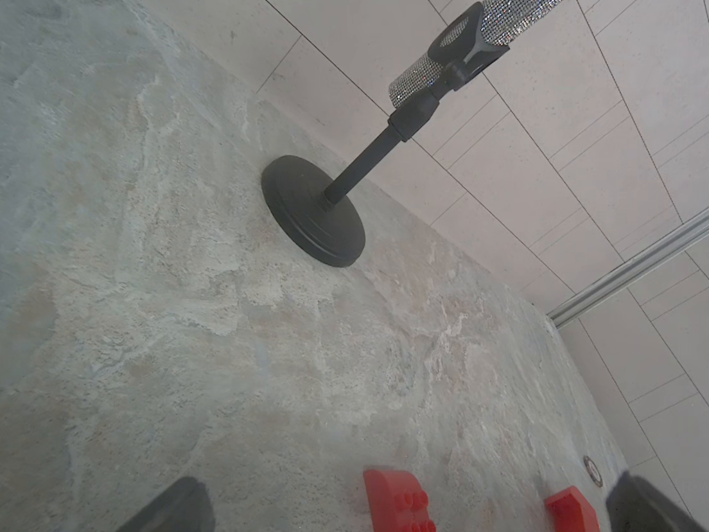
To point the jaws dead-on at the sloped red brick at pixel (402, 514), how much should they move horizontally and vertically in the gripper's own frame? It's 0.008 m left and 0.147 m down in the gripper's frame.
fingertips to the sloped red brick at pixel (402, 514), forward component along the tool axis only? Roughly 0.088 m ahead of the tips.
